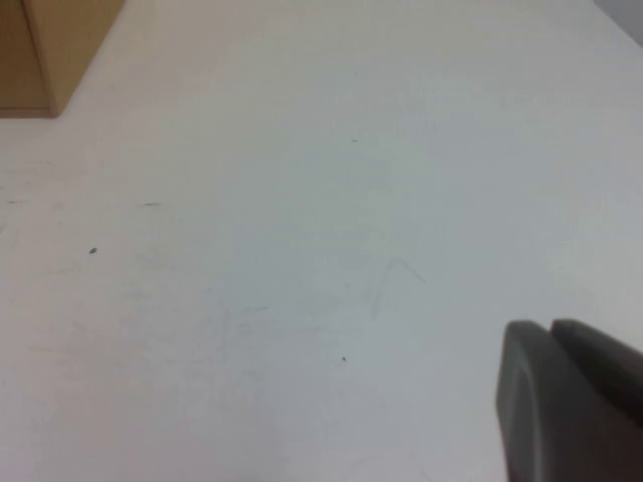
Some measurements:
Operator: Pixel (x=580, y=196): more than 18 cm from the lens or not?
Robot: Yes
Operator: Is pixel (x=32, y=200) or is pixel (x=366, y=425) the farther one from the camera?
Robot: Pixel (x=32, y=200)
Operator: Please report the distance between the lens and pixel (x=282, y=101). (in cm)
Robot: 46.5 cm
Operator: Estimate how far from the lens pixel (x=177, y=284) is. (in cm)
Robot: 31.3 cm
